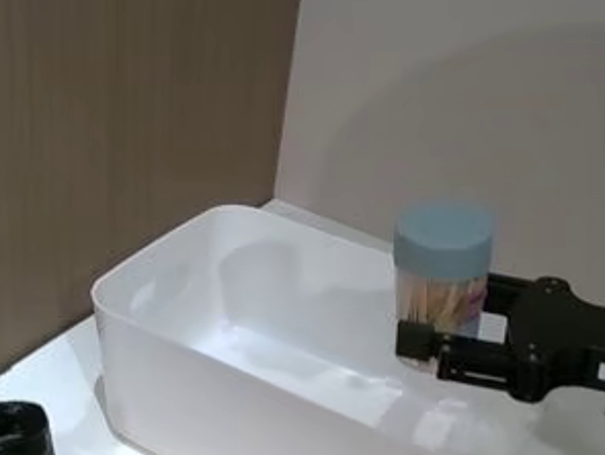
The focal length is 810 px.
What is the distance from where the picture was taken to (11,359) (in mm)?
631

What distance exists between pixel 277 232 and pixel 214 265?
0.203ft

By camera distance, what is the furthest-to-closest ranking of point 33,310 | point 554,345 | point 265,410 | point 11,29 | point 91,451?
point 33,310 > point 91,451 > point 11,29 > point 265,410 > point 554,345

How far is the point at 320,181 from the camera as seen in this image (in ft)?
3.02

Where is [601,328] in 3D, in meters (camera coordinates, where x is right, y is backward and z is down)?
(0.152, -0.406, 0.052)

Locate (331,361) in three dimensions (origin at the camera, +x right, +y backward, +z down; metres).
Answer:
(0.024, -0.683, 0.115)

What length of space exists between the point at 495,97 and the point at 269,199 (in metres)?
0.29

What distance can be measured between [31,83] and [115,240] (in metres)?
0.18

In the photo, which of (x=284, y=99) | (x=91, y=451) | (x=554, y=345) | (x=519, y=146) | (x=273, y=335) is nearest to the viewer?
(x=554, y=345)

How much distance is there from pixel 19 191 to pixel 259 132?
1.133ft

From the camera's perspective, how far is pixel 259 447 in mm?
500

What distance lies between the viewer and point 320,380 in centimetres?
66.6

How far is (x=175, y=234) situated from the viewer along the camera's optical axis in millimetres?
622

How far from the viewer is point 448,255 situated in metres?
0.40

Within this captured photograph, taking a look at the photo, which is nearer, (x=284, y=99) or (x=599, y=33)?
(x=599, y=33)

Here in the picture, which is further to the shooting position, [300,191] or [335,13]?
[300,191]

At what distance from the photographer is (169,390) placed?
0.52 metres

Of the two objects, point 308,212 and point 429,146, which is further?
point 308,212

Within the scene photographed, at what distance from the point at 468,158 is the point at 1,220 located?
0.47 meters

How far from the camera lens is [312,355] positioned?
68.8 cm

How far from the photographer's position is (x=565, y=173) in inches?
31.10

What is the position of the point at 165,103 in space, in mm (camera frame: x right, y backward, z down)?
(-117, -702, -104)

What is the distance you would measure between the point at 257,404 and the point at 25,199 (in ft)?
0.78
